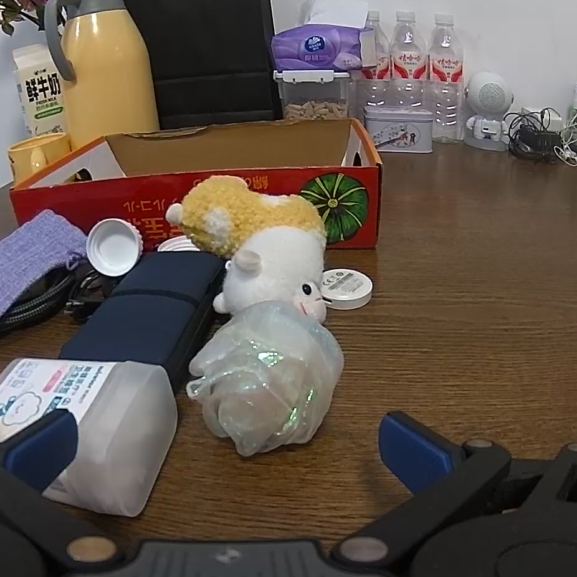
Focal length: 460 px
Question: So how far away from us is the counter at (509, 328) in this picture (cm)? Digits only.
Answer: 25.7

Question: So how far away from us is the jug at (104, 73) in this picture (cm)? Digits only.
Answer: 56.6

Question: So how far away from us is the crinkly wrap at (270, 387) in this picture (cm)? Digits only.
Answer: 17.0

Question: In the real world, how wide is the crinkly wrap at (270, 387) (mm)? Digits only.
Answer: 59

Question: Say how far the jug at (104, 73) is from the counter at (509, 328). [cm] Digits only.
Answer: 57.4

